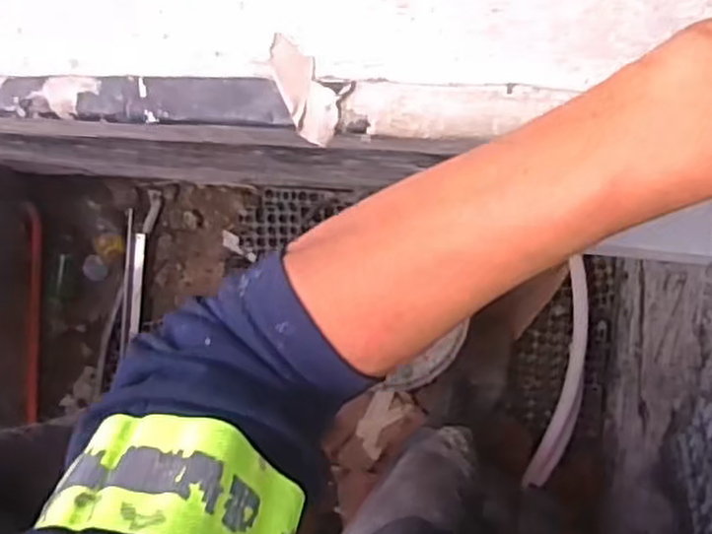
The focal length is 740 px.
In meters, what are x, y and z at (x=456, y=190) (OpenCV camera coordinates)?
(0.039, -0.029, 0.285)

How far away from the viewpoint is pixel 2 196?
1555 mm

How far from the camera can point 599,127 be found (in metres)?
0.265

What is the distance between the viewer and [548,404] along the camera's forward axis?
1506 millimetres

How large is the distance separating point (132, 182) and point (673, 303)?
43.35 inches

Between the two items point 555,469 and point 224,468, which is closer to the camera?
point 224,468

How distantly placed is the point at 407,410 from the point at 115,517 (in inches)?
49.44

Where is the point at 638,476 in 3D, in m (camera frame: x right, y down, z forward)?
(0.455, 0.338, 1.192)

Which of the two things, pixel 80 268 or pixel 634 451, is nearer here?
pixel 634 451

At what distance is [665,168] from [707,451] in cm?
72.0

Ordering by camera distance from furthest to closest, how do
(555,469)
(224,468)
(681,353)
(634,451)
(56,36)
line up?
(555,469), (634,451), (681,353), (56,36), (224,468)

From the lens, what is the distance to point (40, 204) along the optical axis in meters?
1.616

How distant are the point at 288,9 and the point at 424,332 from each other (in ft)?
0.638

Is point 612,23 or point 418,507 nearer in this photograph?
point 612,23

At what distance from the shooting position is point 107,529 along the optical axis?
0.246 metres

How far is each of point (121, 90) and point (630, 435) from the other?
1143 millimetres

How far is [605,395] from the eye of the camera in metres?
1.465

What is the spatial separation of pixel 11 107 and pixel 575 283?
114.6 cm

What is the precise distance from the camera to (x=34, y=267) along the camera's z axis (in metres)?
1.643

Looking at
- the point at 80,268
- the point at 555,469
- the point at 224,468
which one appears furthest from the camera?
the point at 80,268

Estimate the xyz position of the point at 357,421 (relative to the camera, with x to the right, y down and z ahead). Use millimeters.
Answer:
(3, 311, 1490)

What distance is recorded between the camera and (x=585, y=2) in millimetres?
363

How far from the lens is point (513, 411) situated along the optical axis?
1492mm
